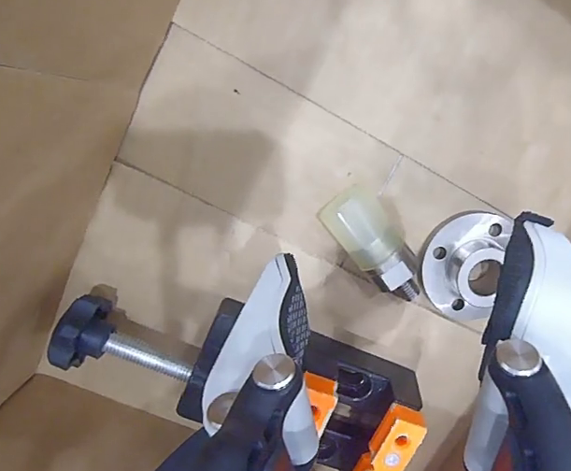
Point column 199, row 72 is how far from the camera? Use metres. 0.205
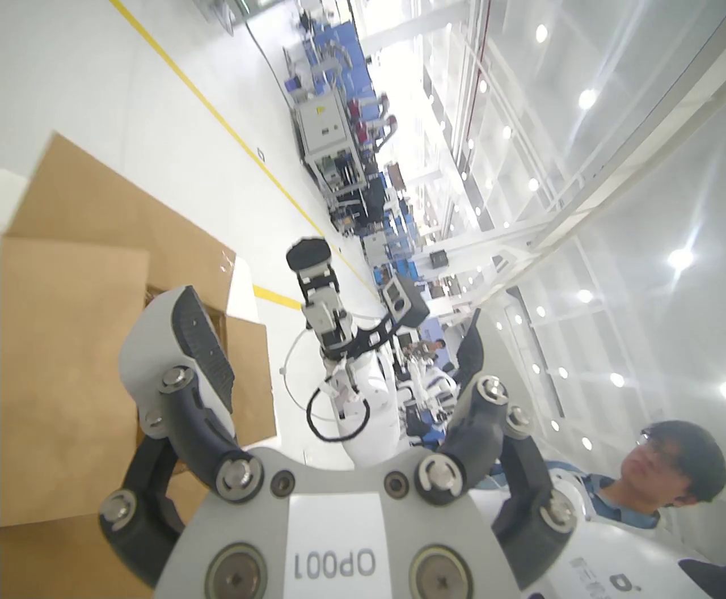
Point column 241, row 249 is how far from the camera? Use metres. 2.034
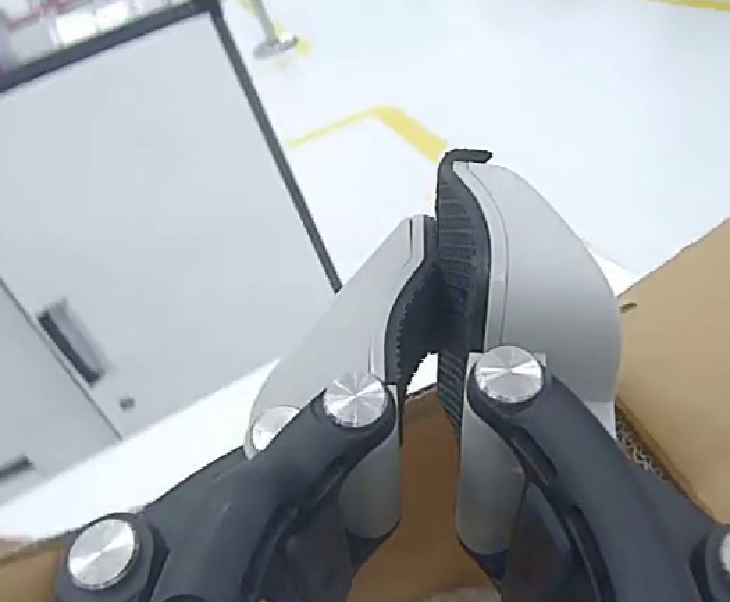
Point column 49, row 121 is how far from the camera? Use metres. 0.728
